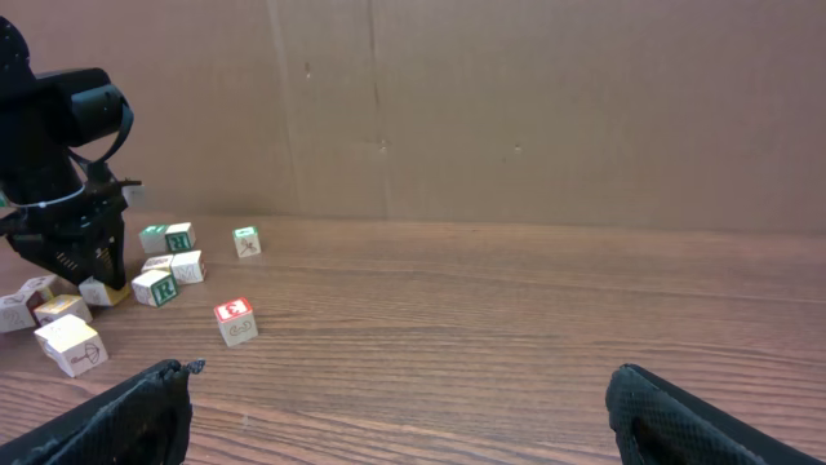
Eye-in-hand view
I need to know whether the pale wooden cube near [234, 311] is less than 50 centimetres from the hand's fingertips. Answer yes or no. yes
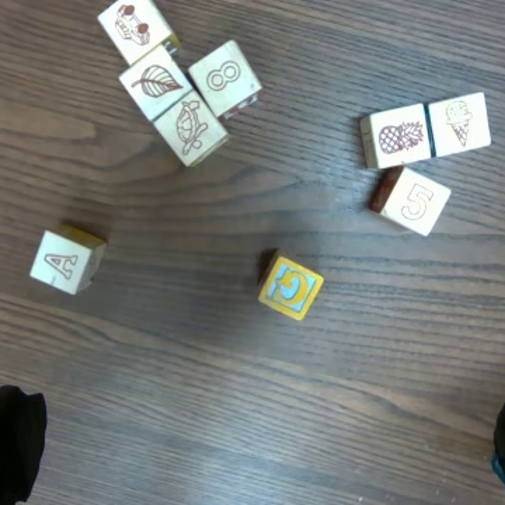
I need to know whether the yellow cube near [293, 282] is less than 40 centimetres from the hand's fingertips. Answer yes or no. yes
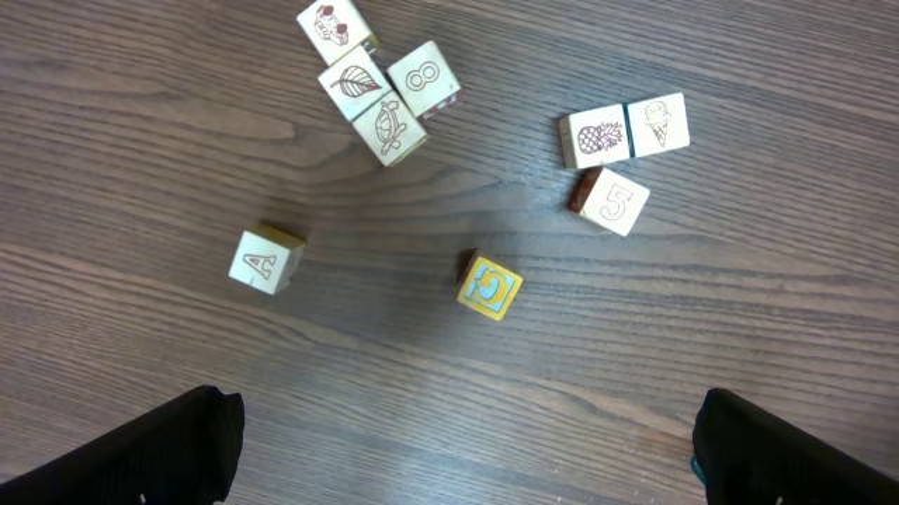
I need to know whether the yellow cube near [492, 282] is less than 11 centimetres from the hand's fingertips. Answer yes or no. no
